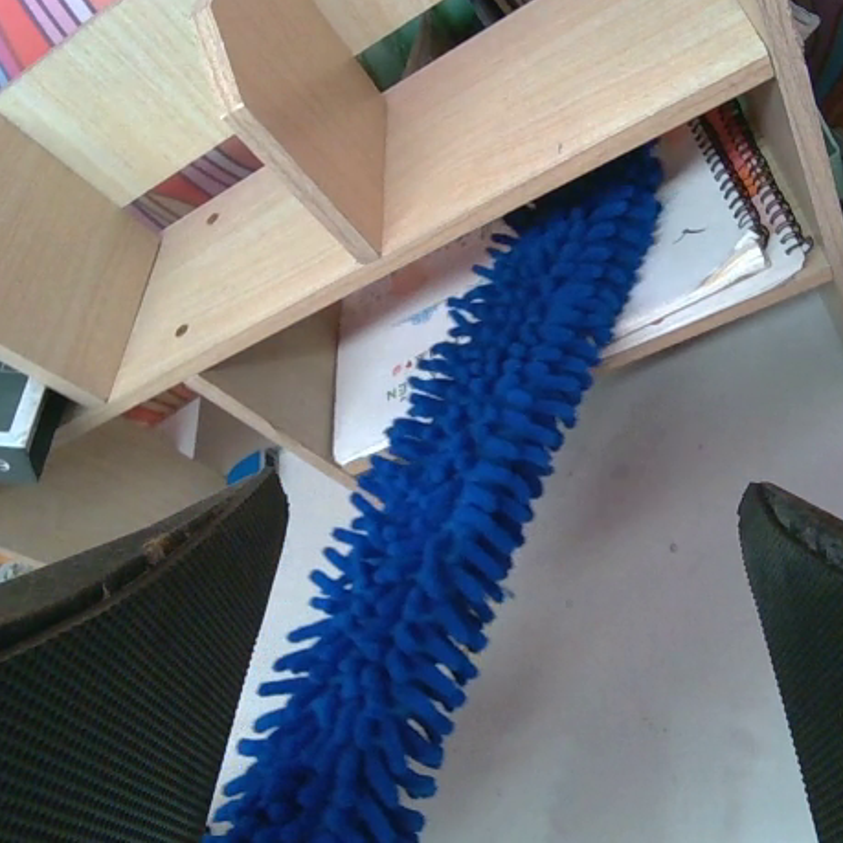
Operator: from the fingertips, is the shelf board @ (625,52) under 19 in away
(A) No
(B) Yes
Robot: (B)
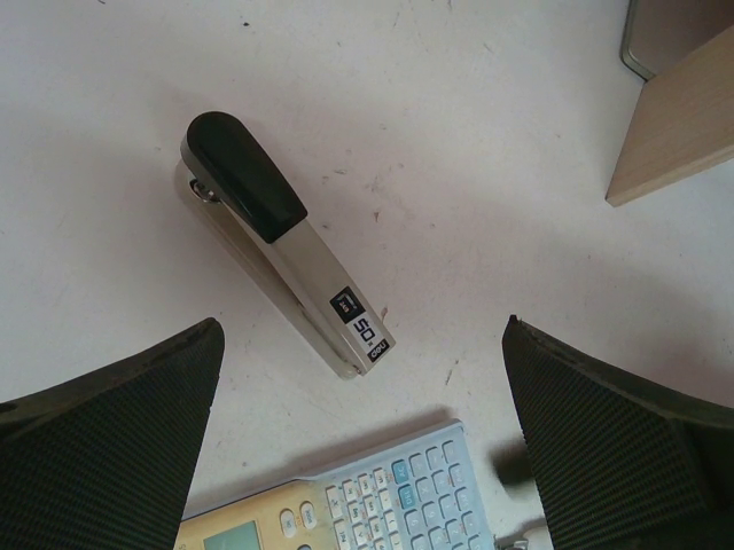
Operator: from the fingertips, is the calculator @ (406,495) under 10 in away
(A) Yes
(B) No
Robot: (A)
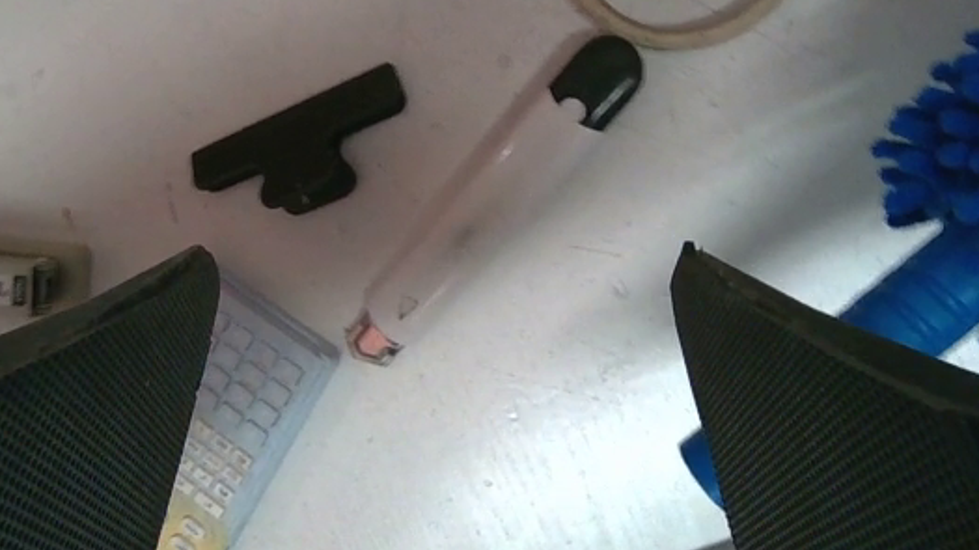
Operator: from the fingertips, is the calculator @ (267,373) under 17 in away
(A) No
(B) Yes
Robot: (B)
